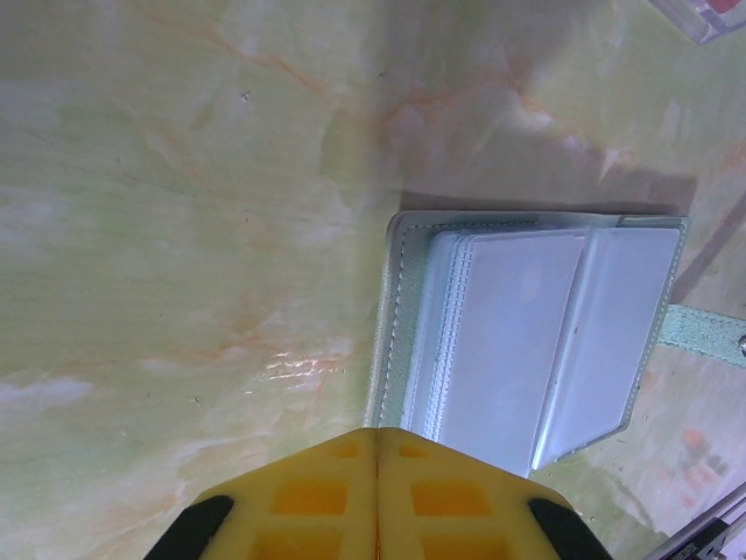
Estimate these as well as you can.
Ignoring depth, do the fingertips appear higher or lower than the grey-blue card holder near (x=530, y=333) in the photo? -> lower
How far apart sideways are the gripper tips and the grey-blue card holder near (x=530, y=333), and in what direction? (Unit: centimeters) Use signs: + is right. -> 5
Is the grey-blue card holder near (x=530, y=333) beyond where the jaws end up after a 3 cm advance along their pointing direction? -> yes
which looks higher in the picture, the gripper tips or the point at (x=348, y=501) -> the gripper tips
